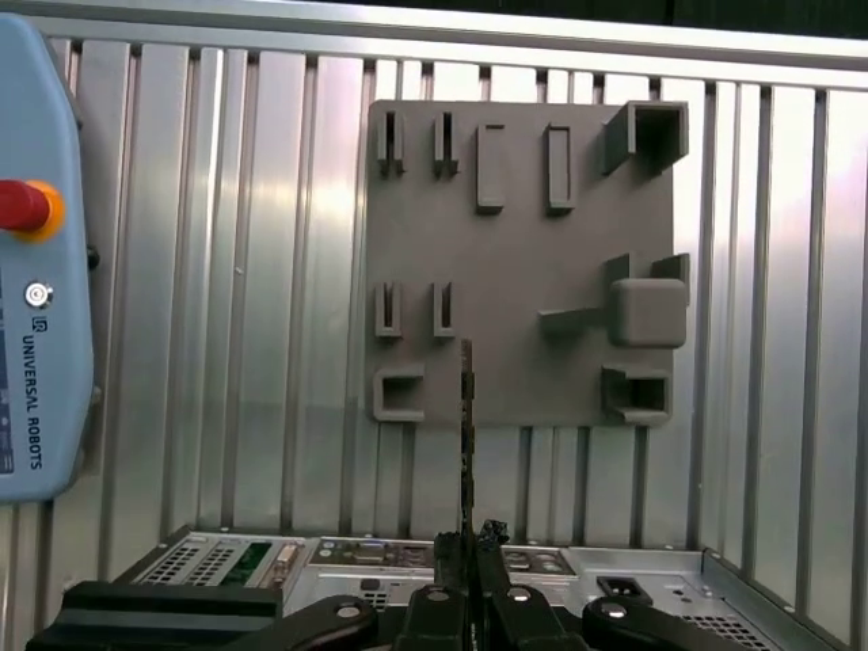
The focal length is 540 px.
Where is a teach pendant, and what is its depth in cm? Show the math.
Location: (34, 271)
Edges: (46, 42), (46, 499)
Size in the image = 499 - 42 = 457 px
Actual size: about 27.6 cm
Depth = focal length * actual size / size in the image = 540 * 27.6 / 457 = 32.6 cm
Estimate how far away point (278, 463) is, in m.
0.358
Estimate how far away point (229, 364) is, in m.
0.359
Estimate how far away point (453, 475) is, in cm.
36.2
